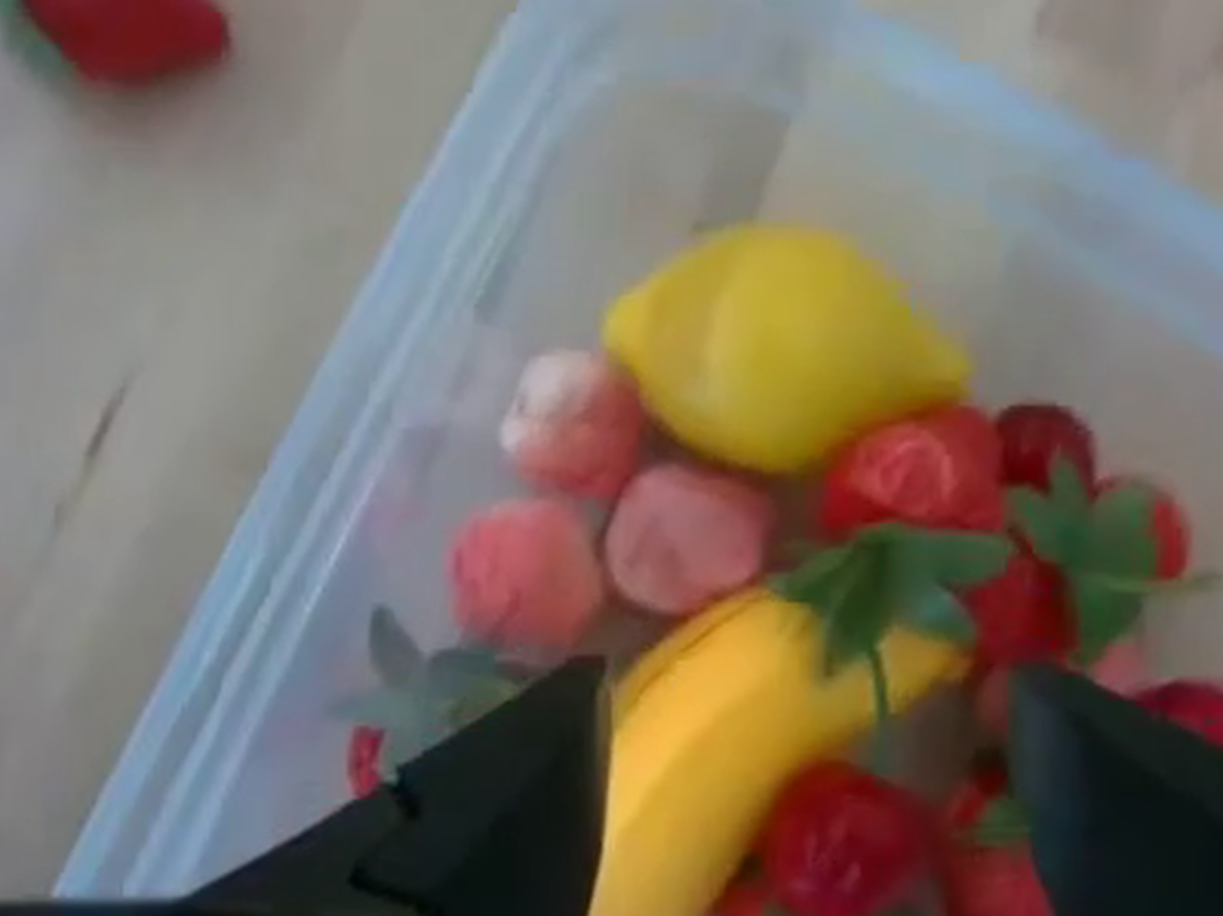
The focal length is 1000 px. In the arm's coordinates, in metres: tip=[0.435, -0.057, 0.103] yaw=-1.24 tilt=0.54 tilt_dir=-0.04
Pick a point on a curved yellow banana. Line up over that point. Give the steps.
Curved yellow banana: pixel (735, 714)
Going straight down, the gripper lands at: (715, 694)
Offset right in the image ~ 0.003 m
Offset up in the image ~ -0.003 m
Image right, in the arm's axes = (cos(yaw), sin(yaw)) = (cos(-1.24), sin(-1.24)) = (0.325, -0.946)
Image up, in the arm's axes = (-sin(yaw), cos(yaw)) = (0.946, 0.325)
Move = offset right * image right + offset up * image up = 0.003 * (0.325, -0.946) + (-0.003) * (0.946, 0.325) = (-0.002, -0.004) m
New position = tip + move = (0.435, -0.057) + (-0.002, -0.004) = (0.433, -0.061) m
Length of the move = sqrt((-0.002)**2 + (-0.004)**2) = 0.004 m
Lined up to begin with (within 0.02 m)? 0.004 < 0.02, so yes
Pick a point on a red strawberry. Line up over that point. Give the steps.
Red strawberry: pixel (846, 837)
Going straight down, the gripper lands at: (715, 694)
Offset right in the image ~ 0.021 m
Offset up in the image ~ -0.023 m
Image right, in the arm's axes = (cos(yaw), sin(yaw)) = (cos(-1.24), sin(-1.24)) = (0.325, -0.946)
Image up, in the arm's axes = (-sin(yaw), cos(yaw)) = (0.946, 0.325)
Move = offset right * image right + offset up * image up = 0.021 * (0.325, -0.946) + (-0.023) * (0.946, 0.325) = (-0.015, -0.027) m
New position = tip + move = (0.435, -0.057) + (-0.015, -0.027) = (0.420, -0.084) m
Length of the move = sqrt((-0.015)**2 + (-0.027)**2) = 0.031 m
Lined up to begin with (within 0.02 m)? 0.031 >= 0.02, so no
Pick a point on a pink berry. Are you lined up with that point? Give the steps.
Pink berry: pixel (523, 573)
Going straight down, the gripper lands at: (715, 694)
Offset right in the image ~ -0.031 m
Offset up in the image ~ 0.020 m
Image right, in the arm's axes = (cos(yaw), sin(yaw)) = (cos(-1.24), sin(-1.24)) = (0.325, -0.946)
Image up, in the arm's axes = (-sin(yaw), cos(yaw)) = (0.946, 0.325)
Move = offset right * image right + offset up * image up = -0.031 * (0.325, -0.946) + 0.020 * (0.946, 0.325) = (0.009, 0.036) m
New position = tip + move = (0.435, -0.057) + (0.009, 0.036) = (0.444, -0.021) m
Length of the move = sqrt(0.009**2 + 0.036**2) = 0.037 m
Lined up (within 0.02 m)? 0.037 >= 0.02, so no
